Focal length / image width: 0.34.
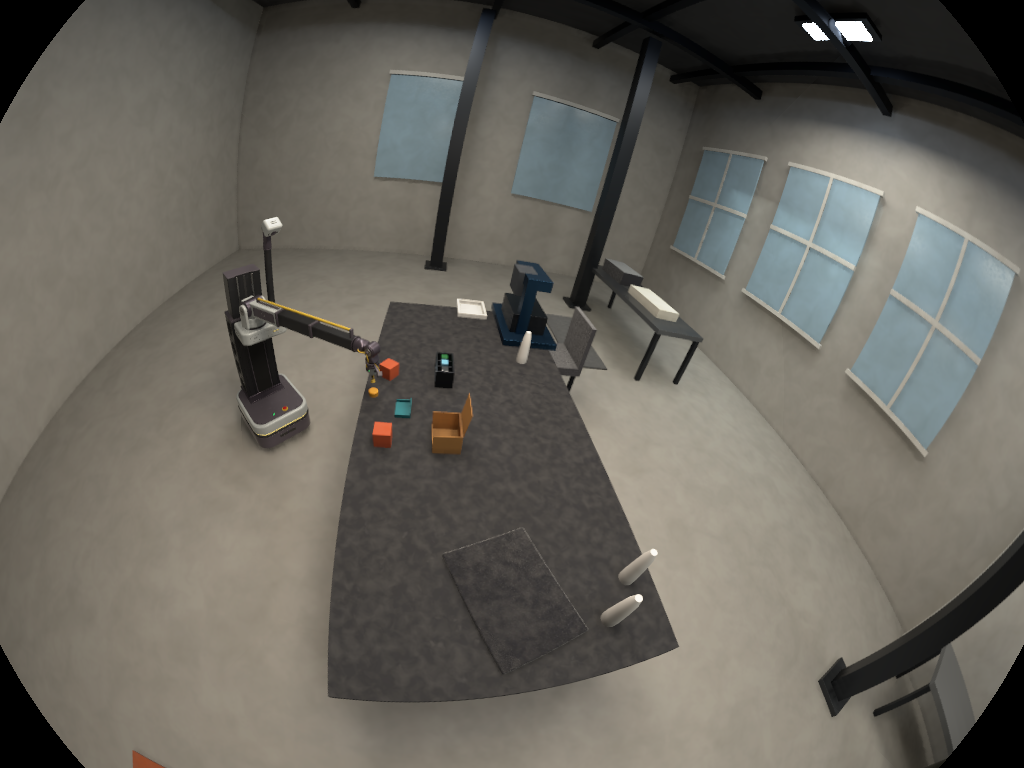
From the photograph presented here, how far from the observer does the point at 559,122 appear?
511.0cm

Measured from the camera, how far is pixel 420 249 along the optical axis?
630.5 centimetres

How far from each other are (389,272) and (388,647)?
5487 mm

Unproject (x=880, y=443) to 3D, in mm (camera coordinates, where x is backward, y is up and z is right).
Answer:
(-2294, -681, 4216)

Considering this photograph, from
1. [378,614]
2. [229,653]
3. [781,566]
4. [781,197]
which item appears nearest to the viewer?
[378,614]

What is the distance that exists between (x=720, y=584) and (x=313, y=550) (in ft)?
9.16

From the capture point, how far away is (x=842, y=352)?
9.533 ft

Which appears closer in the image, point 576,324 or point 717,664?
point 717,664

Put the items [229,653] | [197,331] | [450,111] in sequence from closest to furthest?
[229,653] < [197,331] < [450,111]

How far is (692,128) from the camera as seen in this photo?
5.22 m

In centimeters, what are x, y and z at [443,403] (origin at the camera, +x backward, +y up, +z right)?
(-178.4, -10.2, -35.8)

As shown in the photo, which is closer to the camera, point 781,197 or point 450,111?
point 781,197

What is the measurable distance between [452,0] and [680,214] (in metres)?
6.18

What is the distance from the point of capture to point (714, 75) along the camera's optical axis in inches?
139.49

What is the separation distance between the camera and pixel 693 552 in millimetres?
2180

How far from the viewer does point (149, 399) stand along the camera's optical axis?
6.506ft

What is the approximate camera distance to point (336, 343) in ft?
5.22

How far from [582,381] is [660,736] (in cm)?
337.3

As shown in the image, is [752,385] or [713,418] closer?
[713,418]

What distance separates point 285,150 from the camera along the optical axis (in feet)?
14.56

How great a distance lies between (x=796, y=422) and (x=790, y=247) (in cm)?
246.2

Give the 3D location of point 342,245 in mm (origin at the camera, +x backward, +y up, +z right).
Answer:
(-5894, 2731, -3342)

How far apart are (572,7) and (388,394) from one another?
256.80 inches
